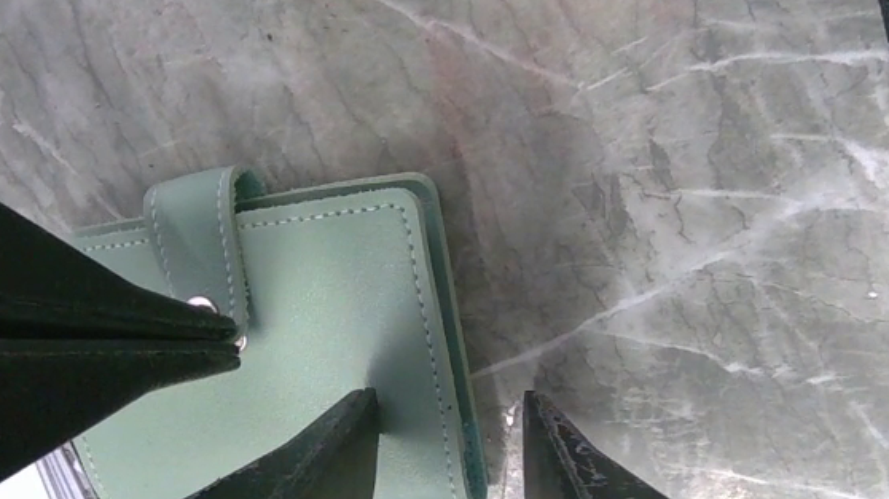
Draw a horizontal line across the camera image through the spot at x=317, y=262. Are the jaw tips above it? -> No.
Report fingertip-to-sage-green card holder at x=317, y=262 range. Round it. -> It measures 4 cm.
